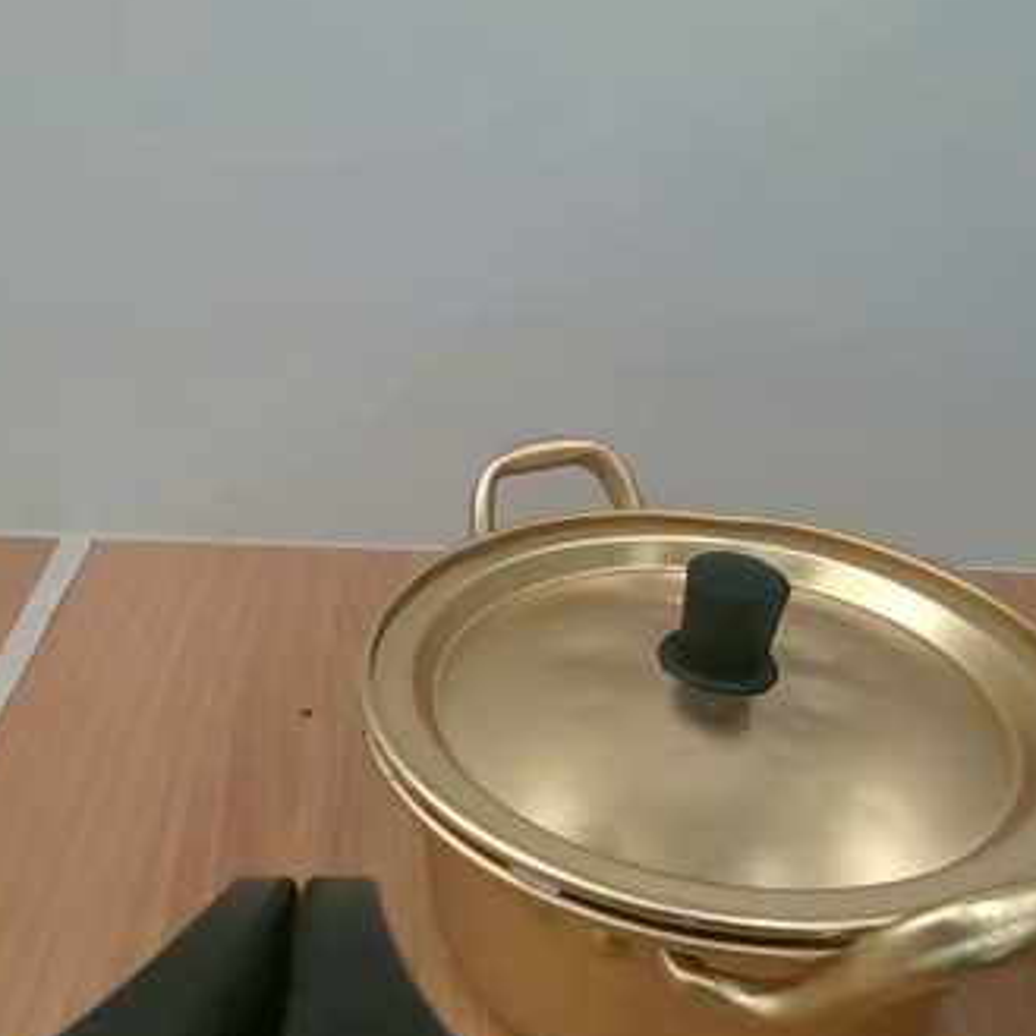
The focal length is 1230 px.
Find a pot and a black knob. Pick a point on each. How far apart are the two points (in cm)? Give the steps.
Pot: pixel (744, 779), depth: about 25.4 cm
Black knob: pixel (738, 596), depth: about 26.6 cm
Gap in the image plane: about 3.8 cm
Depth gap = 26.6 - 25.4 = 1.2 cm
Total distance = sqrt(gap in the image plane^2 + depth gap^2) = sqrt(3.8^2 + 1.2^2) = 4.0 cm
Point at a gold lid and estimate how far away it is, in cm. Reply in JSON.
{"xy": [927, 757], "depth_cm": 26.5}
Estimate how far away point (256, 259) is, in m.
0.440
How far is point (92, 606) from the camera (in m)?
0.457
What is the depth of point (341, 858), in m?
0.341
